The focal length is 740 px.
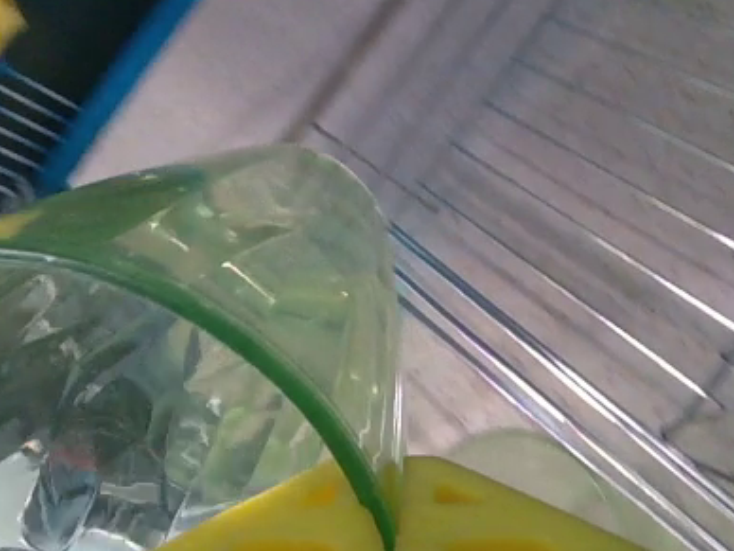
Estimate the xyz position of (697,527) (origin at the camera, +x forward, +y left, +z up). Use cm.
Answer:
(31.7, -14.0, -10.6)

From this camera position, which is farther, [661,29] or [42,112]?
[42,112]

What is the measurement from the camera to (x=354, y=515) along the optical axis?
76mm

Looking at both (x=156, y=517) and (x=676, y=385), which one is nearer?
(x=156, y=517)

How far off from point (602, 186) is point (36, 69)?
1.847ft

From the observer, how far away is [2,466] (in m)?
0.132

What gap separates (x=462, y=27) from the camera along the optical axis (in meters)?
0.477

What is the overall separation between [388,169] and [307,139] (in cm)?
8.3

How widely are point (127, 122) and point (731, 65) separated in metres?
0.512

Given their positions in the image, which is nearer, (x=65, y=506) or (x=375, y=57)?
(x=65, y=506)

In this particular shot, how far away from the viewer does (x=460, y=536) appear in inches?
2.85

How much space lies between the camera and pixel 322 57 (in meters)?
0.548

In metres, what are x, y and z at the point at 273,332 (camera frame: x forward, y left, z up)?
(0.079, 0.010, -0.006)

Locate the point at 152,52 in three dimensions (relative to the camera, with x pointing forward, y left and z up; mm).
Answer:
(707, 208, 216)

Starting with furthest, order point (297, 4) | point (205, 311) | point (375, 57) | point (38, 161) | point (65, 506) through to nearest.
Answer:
point (38, 161)
point (297, 4)
point (375, 57)
point (65, 506)
point (205, 311)

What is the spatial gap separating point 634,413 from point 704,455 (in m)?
0.035

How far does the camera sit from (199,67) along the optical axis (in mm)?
637

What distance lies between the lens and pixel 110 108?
723 mm

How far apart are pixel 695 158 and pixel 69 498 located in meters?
0.331

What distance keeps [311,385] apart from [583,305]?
319mm

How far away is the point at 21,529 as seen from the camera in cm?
13.1

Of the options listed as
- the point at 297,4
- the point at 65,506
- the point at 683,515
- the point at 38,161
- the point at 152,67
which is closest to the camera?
the point at 65,506

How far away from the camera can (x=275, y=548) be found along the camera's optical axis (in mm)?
73
